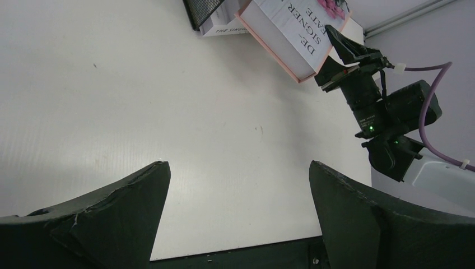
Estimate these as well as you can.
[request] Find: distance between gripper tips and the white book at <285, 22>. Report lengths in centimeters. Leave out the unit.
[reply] 31.0
